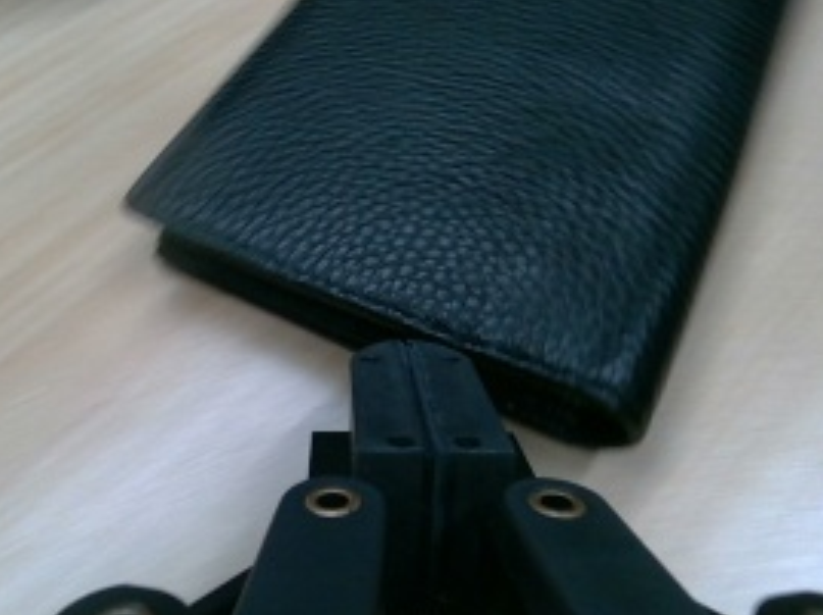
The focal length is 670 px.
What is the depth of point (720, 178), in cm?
12.2
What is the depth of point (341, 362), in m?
0.12
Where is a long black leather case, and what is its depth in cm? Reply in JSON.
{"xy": [445, 175], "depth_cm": 12.4}
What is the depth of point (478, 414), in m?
0.08
